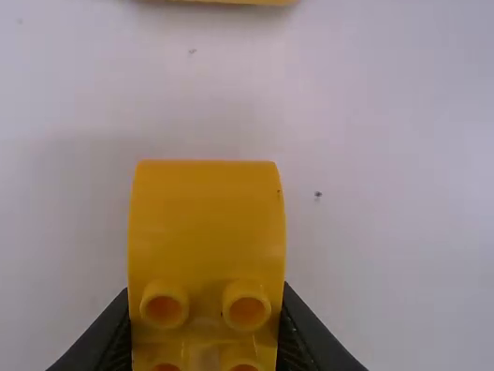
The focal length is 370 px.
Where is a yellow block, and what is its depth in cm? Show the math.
Pixel: (208, 227)
Endpoints: (128, 277), (283, 277)
Apparent size = 283 − 128 = 155 px
Actual size ≈ 3.1 cm
Distance from the camera = focal length × actual size ÷ apparent size = 370 × 3.1 ÷ 155 = 7.4 cm
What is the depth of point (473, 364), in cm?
12.6
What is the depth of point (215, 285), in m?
0.074
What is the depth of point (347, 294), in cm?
12.3
